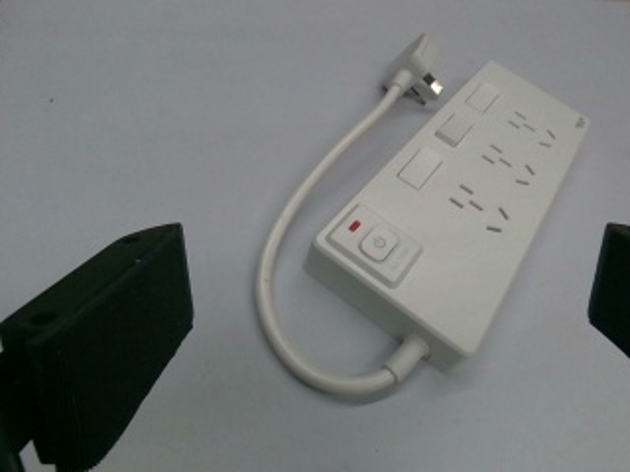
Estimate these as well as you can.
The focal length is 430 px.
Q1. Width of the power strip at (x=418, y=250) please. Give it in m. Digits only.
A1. 0.083

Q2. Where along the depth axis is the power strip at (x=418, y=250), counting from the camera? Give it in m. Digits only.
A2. 0.198

